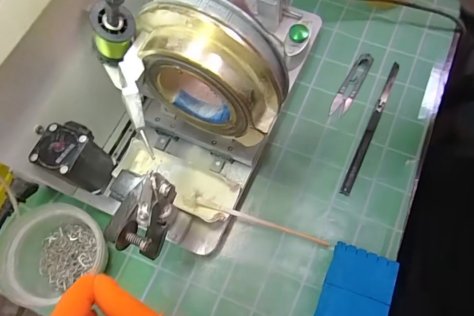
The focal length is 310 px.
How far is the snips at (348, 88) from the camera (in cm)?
40.8
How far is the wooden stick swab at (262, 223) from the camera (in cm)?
34.0
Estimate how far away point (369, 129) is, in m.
0.39
